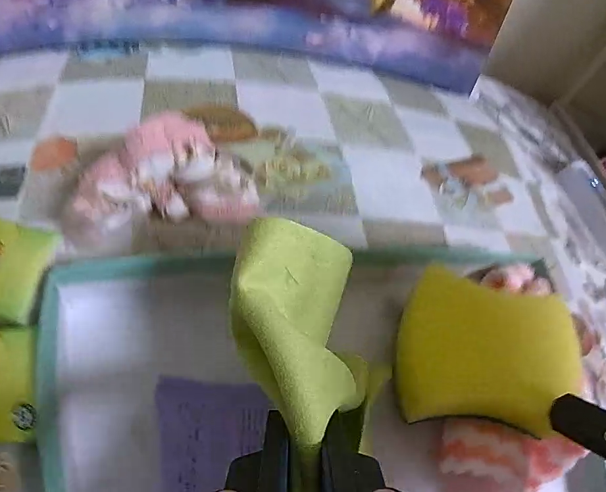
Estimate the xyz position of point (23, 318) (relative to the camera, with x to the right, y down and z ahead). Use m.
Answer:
(-0.116, 0.025, 0.137)

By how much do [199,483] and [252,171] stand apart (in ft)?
0.574

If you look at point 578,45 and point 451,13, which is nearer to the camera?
point 451,13

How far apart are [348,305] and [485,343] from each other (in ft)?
0.241

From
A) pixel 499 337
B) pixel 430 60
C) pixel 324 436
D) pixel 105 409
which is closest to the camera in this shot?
pixel 324 436

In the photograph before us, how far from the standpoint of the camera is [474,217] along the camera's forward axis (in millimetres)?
291

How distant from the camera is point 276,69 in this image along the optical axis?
31.1 centimetres

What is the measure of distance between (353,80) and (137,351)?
284mm

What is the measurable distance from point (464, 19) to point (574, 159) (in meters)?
0.255

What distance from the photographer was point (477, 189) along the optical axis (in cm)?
31.1

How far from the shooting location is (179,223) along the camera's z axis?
208 millimetres

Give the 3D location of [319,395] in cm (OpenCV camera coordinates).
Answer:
(0.5, 4.1, 10.6)

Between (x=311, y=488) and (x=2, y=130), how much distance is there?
27.3 centimetres

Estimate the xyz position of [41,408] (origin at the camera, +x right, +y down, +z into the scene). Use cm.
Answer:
(-9.7, 5.5, 11.6)

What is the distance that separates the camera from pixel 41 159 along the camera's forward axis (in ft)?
0.667

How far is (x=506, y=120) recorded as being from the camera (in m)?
0.411

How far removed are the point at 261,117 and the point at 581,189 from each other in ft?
1.131

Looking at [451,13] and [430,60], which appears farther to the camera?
[430,60]

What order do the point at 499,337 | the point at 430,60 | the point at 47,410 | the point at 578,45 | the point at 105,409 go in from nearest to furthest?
the point at 47,410, the point at 105,409, the point at 499,337, the point at 430,60, the point at 578,45

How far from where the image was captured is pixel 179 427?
5.92 inches

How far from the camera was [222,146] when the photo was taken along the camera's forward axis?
246 mm

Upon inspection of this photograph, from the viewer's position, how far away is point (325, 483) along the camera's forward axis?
0.262 feet

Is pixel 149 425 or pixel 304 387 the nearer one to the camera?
pixel 304 387
